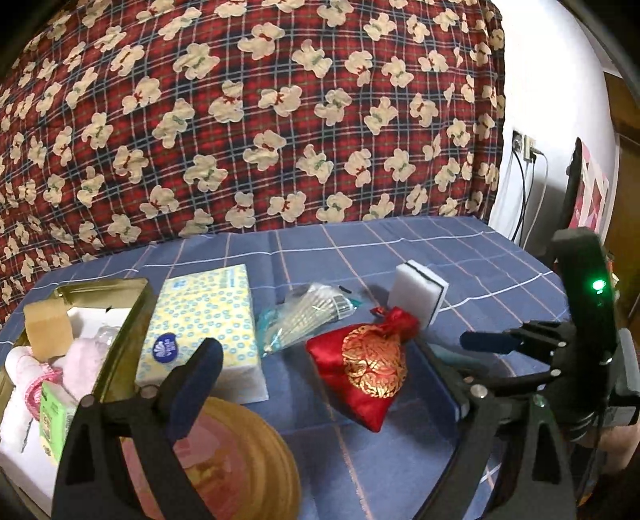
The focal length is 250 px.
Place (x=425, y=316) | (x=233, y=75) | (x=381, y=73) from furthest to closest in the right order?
(x=381, y=73), (x=233, y=75), (x=425, y=316)

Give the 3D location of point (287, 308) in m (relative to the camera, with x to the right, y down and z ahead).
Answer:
(-0.025, 0.034, 0.233)

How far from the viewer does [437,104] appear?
38.4 cm

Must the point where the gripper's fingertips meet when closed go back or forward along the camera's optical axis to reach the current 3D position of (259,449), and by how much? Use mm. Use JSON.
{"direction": "back", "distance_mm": 34}

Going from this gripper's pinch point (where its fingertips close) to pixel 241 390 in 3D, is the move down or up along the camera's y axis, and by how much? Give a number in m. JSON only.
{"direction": "down", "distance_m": 0.047}

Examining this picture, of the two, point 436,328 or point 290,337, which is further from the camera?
point 436,328

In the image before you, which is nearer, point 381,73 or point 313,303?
point 313,303

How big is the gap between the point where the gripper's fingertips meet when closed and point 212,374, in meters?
0.058

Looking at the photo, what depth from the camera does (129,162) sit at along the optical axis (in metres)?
0.299

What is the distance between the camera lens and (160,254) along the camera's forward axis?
1.240ft

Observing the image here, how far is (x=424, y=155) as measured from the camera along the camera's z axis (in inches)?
17.84

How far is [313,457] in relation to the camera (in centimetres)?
13.1

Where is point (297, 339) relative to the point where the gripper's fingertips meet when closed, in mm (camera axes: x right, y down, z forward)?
(-14, 23, 78)

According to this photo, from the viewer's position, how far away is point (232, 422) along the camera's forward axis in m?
0.108

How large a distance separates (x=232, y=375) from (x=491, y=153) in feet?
2.321

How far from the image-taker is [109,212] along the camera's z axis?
334mm

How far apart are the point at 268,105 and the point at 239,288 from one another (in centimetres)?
31.8

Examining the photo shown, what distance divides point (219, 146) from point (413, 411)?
440 mm

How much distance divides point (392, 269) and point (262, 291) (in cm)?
18.3

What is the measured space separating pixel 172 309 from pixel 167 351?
0.048 metres

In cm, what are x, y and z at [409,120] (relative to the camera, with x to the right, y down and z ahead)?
(20.0, -31.8, 40.8)

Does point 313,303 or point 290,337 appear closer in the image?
point 290,337

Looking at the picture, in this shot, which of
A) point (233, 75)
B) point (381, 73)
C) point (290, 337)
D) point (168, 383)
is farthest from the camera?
point (381, 73)

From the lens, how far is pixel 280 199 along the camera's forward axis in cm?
44.7

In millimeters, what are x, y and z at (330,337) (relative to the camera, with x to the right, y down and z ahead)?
(13, 45, 171)

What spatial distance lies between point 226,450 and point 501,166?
33.72 inches

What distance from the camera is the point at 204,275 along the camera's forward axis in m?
0.224
